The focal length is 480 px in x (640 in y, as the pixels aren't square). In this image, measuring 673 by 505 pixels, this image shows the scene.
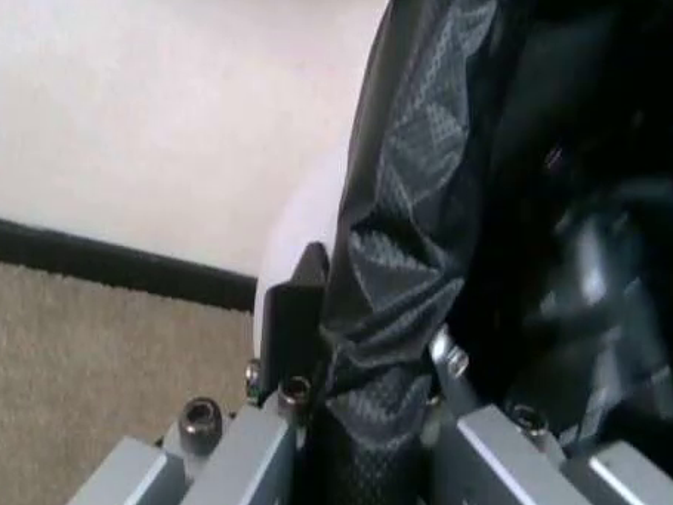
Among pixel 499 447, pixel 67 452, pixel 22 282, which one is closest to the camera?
pixel 499 447

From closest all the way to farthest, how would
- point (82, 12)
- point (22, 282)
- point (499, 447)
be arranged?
1. point (499, 447)
2. point (82, 12)
3. point (22, 282)

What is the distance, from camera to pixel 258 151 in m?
0.554

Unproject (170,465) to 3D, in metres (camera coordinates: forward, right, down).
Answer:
(0.077, -0.028, 0.027)

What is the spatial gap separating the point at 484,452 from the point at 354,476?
0.021m

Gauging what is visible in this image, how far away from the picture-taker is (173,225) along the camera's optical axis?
0.582 metres

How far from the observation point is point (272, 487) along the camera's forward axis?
0.262 feet

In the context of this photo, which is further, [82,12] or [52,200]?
[52,200]

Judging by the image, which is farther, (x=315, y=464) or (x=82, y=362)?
(x=82, y=362)

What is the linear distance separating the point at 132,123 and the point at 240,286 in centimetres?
24.1

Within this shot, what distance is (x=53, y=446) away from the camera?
0.468m

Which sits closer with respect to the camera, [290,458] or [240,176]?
[290,458]

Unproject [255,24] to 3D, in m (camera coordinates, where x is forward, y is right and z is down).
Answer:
(0.466, -0.080, -0.166)

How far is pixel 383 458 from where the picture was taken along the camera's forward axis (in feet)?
0.274

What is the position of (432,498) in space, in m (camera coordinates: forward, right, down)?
(0.093, 0.018, 0.035)

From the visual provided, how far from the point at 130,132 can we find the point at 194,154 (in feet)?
0.232

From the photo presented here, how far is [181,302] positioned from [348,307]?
604 millimetres

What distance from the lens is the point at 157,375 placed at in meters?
0.575

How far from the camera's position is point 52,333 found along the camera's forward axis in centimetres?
52.8

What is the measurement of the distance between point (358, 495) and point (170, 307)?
60.0 cm

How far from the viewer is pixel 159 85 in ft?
1.553

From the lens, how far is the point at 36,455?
45.4 cm

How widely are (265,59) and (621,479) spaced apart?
0.463m
